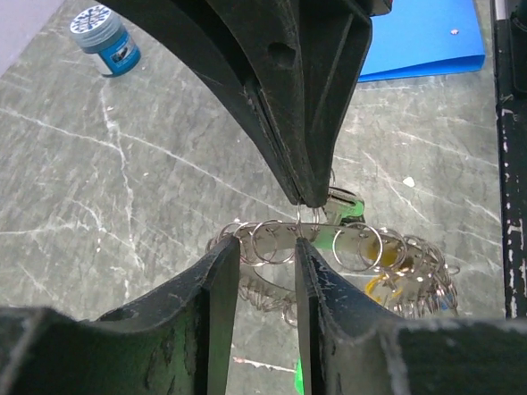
1. Roughly where is the small blue jar relative to the camera, in mm? Use x forward, y left, z up for the axes and give x, y, z.
497, 225, 202
